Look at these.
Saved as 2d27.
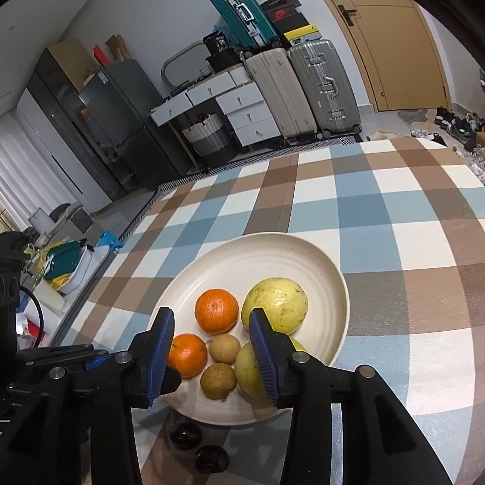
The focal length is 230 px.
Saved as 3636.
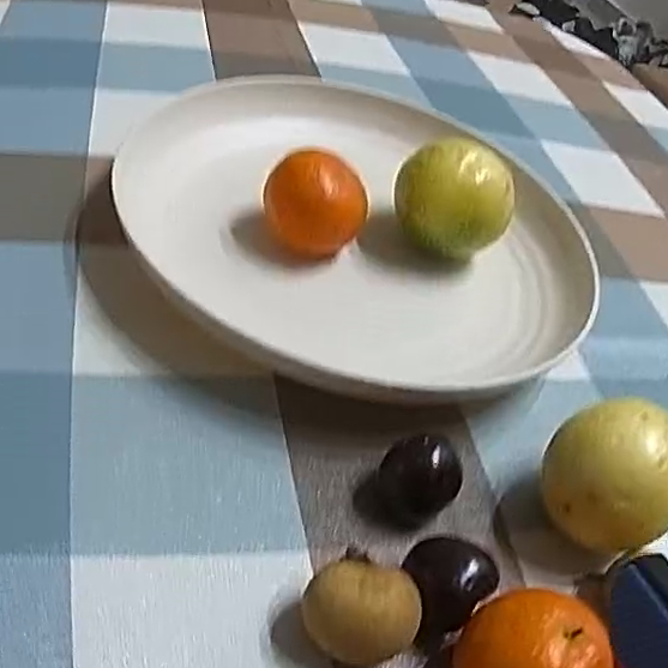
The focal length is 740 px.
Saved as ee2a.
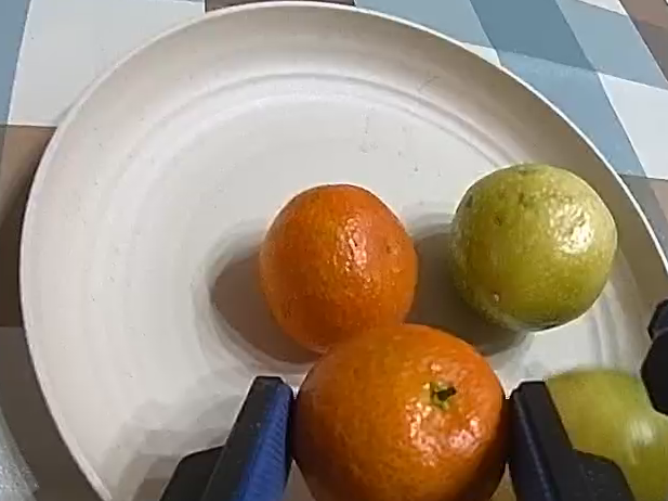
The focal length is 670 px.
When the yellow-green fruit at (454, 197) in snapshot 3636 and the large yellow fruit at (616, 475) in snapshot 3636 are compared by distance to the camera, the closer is the large yellow fruit.
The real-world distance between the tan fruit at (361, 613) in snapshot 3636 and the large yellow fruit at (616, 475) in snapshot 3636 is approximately 0.102 m.
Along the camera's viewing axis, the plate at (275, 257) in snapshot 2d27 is 0.247 m out.
